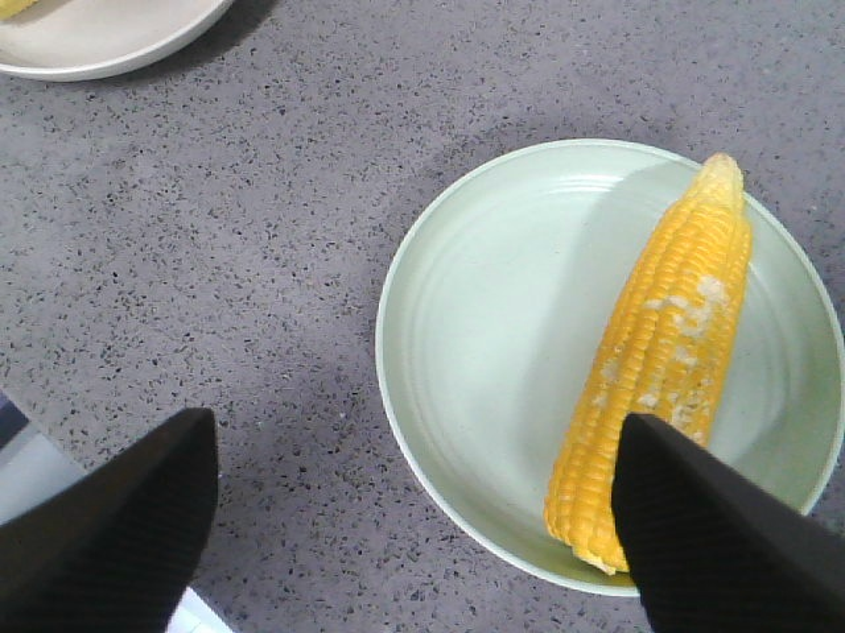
Where would the corn land, top or bottom, once the image is given a quarter-turn clockwise? Bottom.
Of the two upright gridlines in a rule-of-thirds overlay, which one, right or left, is more distant from the corn? Left.
